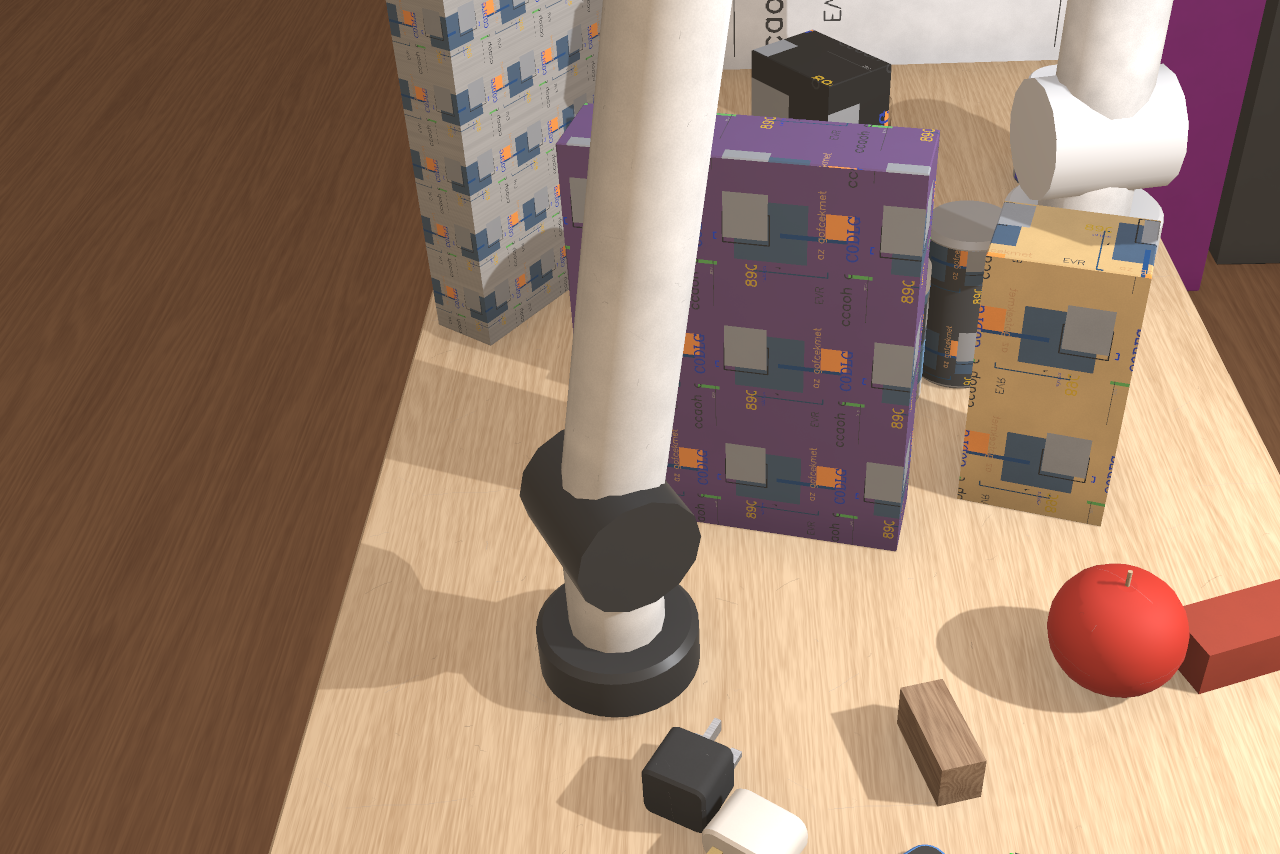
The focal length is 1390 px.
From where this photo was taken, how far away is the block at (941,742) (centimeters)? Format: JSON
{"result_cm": 72.3}
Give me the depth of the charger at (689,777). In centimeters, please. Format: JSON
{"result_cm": 70.7}
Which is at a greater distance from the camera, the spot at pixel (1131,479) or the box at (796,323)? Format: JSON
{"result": "spot at pixel (1131,479)"}
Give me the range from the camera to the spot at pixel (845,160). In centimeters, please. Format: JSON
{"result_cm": 73.4}
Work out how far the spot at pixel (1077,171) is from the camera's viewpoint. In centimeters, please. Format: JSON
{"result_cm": 106.7}
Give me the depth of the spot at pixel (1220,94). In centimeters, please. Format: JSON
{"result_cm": 225.4}
